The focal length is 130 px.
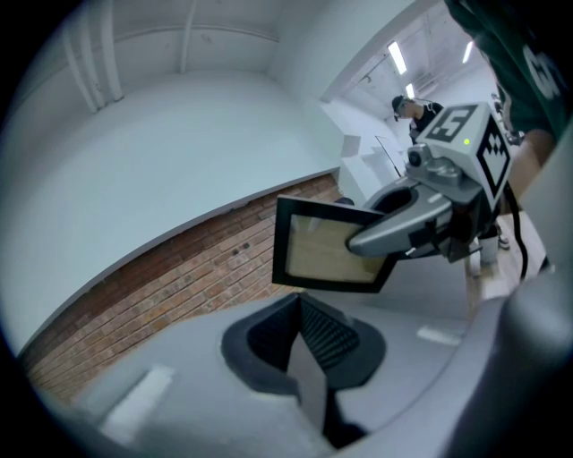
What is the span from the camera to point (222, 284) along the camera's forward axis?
64.0cm

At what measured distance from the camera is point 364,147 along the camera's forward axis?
1.690 meters

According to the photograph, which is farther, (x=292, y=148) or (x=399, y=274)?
(x=292, y=148)

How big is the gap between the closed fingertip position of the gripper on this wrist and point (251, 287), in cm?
69.1

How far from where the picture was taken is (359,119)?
221.0 cm

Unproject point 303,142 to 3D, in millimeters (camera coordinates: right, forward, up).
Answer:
(108, 1024, 716)

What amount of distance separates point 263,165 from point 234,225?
414 mm

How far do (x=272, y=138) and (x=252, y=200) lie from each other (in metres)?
0.502

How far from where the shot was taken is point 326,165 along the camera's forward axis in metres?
1.073

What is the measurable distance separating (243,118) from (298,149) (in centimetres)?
48.3

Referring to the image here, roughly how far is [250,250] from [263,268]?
0.134 metres

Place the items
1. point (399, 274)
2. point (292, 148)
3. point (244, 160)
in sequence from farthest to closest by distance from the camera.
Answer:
point (292, 148), point (244, 160), point (399, 274)

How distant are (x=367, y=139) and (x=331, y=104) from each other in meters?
1.156

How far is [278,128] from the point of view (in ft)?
3.101

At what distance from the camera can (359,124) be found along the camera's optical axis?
2039 millimetres

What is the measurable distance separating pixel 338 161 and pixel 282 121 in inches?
24.45

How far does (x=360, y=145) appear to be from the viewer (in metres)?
1.648

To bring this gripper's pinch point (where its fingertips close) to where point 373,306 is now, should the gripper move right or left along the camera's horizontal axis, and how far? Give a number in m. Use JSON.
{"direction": "right", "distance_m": 0.300}

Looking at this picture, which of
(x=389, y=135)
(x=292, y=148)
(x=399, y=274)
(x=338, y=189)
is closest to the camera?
(x=399, y=274)

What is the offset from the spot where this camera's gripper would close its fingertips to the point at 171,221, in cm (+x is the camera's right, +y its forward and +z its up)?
(-54.0, 38.2, 8.2)

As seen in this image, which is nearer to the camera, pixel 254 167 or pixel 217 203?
pixel 217 203

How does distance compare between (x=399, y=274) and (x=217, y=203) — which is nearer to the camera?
(x=399, y=274)

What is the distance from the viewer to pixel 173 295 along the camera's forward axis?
51.0 centimetres

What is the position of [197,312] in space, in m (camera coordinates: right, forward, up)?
(-0.471, 0.541, -0.432)

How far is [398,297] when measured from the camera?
371mm

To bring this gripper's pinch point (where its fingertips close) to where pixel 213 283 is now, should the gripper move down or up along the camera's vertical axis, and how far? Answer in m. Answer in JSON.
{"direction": "down", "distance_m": 0.236}

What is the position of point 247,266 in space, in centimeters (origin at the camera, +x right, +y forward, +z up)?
(-23.9, 72.4, -21.6)
